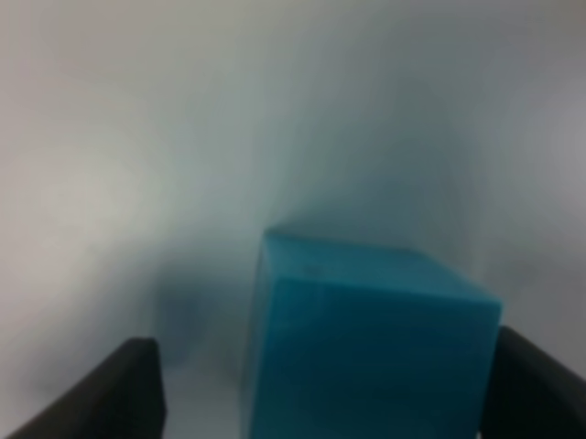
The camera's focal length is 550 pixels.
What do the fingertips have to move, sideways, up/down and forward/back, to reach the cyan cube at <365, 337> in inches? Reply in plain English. For the tool tip to get to the cyan cube at <365, 337>, move it 0.3 inches right, 0.8 inches up and 0.8 inches back.
